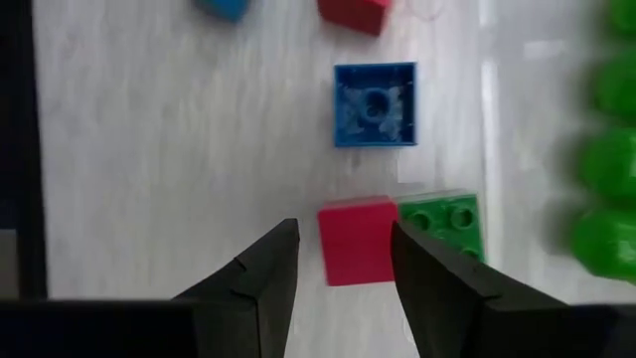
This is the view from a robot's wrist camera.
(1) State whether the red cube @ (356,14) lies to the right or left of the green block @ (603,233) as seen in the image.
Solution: left
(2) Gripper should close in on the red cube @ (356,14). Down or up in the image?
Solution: up
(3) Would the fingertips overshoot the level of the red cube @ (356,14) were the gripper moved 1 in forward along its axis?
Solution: no
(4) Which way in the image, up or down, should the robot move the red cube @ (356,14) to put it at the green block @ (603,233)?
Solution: down
